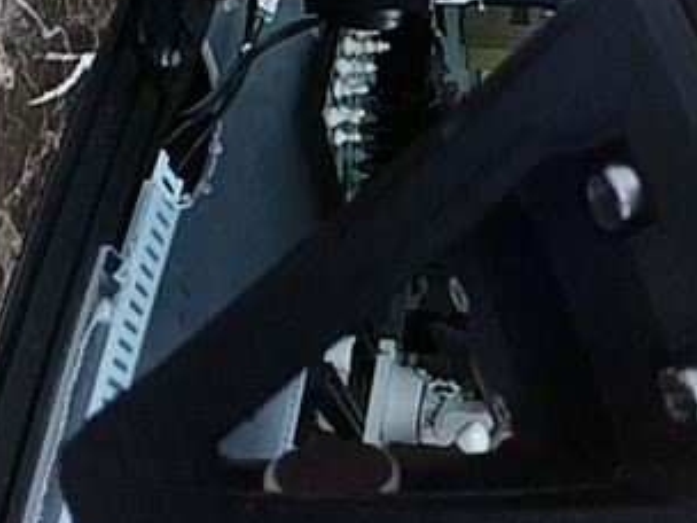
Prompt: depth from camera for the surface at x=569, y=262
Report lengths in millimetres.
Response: About 77 millimetres

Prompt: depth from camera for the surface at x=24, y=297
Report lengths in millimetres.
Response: About 320 millimetres

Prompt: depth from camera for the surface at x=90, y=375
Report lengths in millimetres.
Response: About 373 millimetres

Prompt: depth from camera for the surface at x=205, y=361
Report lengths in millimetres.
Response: About 76 millimetres

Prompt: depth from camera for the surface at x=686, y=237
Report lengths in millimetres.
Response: About 69 millimetres

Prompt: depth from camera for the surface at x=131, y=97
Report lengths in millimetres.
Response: About 390 millimetres

